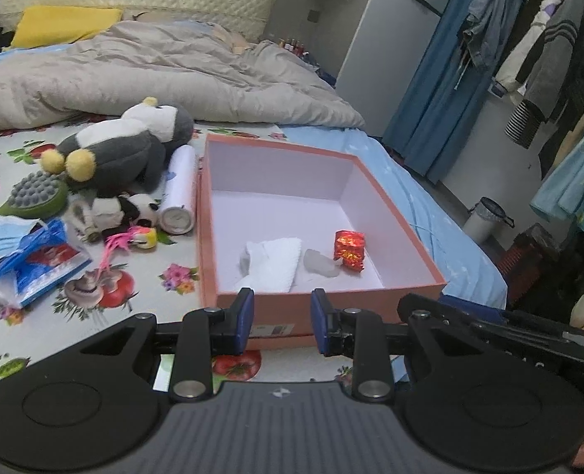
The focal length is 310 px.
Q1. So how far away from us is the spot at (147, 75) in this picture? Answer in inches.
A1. 25.9 in.

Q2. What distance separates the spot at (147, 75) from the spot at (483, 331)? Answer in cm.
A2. 83.6 cm.

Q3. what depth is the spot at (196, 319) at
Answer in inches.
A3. 3.6 in.

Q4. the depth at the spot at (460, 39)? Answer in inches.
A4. 57.7 in.

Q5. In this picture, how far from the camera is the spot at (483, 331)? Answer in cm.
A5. 12.7 cm.

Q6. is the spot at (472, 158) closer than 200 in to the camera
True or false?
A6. True.

